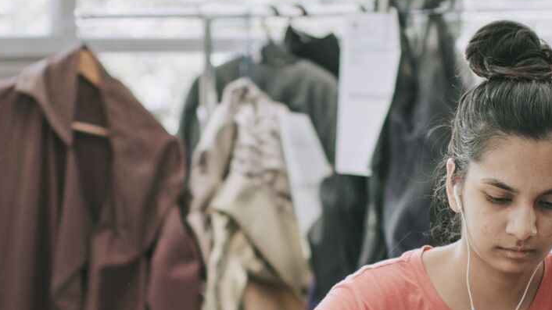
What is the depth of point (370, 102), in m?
2.96
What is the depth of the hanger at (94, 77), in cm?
295.1
